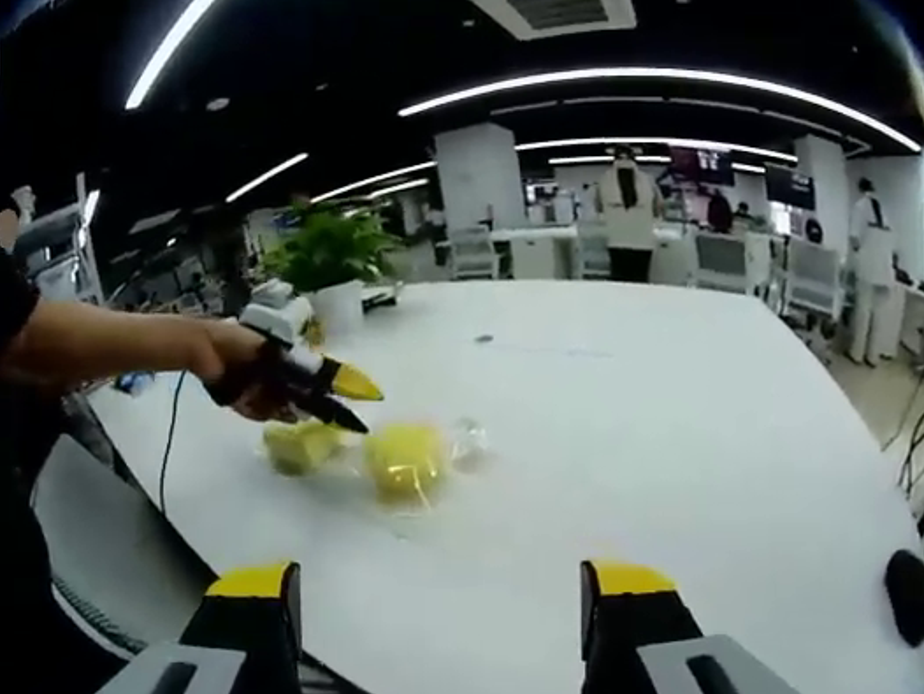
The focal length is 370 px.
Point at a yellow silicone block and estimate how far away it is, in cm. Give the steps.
Location: (406, 454)
Opposite edges: (366, 462), (445, 462)
Span in the image = 445 - 366 = 79 px
Actual span: about 7.9 cm
Depth = focal length * actual span / span in the image = 370 * 7.9 / 79 = 37.0 cm
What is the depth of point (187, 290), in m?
4.404
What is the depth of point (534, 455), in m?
0.379
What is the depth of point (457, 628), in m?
0.224
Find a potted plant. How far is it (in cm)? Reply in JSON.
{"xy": [332, 255], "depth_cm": 84.4}
